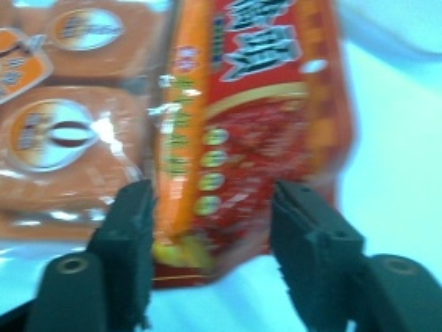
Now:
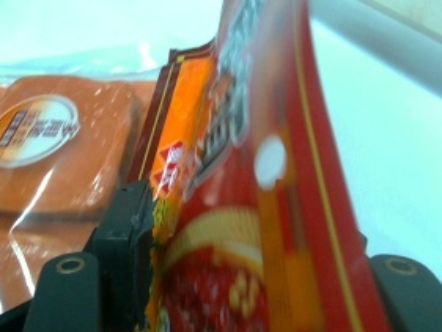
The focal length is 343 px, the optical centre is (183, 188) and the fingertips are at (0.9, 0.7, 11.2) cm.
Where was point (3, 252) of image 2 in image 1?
[87, 96]
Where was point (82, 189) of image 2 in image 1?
[135, 65]
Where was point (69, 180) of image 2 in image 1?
[126, 59]
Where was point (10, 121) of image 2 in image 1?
[66, 23]
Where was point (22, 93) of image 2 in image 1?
[70, 5]
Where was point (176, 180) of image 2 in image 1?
[198, 67]
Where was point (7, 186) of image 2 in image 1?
[79, 61]
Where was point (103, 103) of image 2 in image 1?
[135, 16]
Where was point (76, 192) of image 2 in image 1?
[131, 66]
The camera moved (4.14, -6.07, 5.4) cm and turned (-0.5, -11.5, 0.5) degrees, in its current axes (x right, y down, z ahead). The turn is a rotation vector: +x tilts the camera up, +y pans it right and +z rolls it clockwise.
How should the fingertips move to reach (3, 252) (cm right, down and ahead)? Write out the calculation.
Match in image 1: (87, 96)
Lens distortion: small
Corrected for the turn = (87, 96) rotated by (0.5, 11.5, -0.5) degrees = (157, 97)
Disparity in y = 97 - 252 = -155 px
Pixels from centre = 97 - 188 = -91 px
Depth = (focal length · move down - pixels from centre · move ahead) / disparity = (343 · (-6.07) - (-91) · 5.4) / (-155) = (-2082.01 - (-491.4)) / (-155) = -1590.61 / (-155) = 10.3 cm
Right of the camera = (x - centre x) · depth / focal length = (3 - 183) · 10.3 / 343 = -5.4 cm
Down from the camera = (y - centre y) · depth / focal length = (252 - 188) · 10.3 / 343 = 1.9 cm
Offset = (right, down, depth) - fingertips = (-5.4, 1.9, 10.3) - (0.9, 0.7, 11.2) = (-6.3, 1.2, -0.9) cm
If I closed now, would that point be between the fingertips? no
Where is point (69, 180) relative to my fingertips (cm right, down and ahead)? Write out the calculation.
Match in image 1: (126, 59)
Lens distortion: small
Corrected for the turn = (126, 59) rotated by (0.5, 11.5, -0.5) degrees = (194, 57)
Disparity in x = 194 - 69 = 125 px
Pixels from centre = 194 - 183 = 11 px
Depth = (focal length · move right - pixels from centre · move ahead) / disparity = (343 · 4.14 - 11 · 5.4) / 125 = (1420.02 - 59.4) / 125 = 1360.62 / 125 = 10.9 cm
Right of the camera = (x - centre x) · depth / focal length = (69 - 183) · 10.9 / 343 = -3.6 cm
Down from the camera = (y - centre y) · depth / focal length = (180 - 188) · 10.9 / 343 = -0.3 cm
Offset = (right, down, depth) - fingertips = (-3.6, -0.3, 10.9) - (0.9, 0.7, 11.2) = (-4.5, -1.0, -0.3) cm
If I closed now, would that point be between the fingertips? maybe
